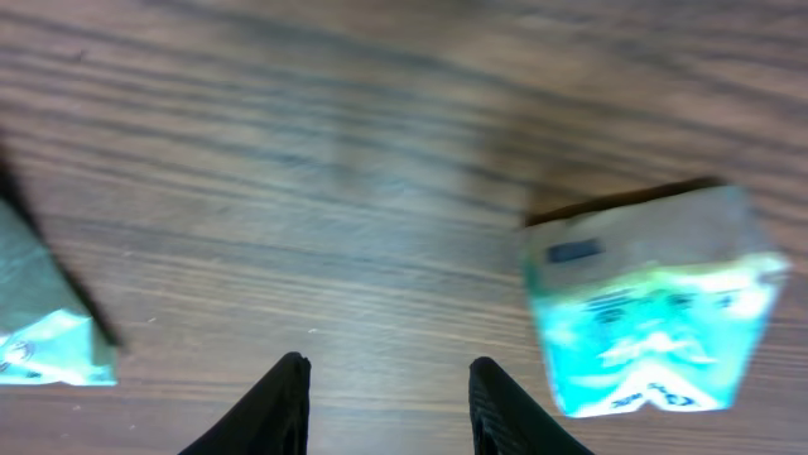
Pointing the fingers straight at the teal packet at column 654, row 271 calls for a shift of 5.9 cm to the right and 2.3 cm up.
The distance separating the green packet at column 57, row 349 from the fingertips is 12.0 cm.
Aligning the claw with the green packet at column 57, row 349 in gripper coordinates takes 11.4 cm to the left and 2.2 cm down.
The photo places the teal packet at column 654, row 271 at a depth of 9.3 cm.
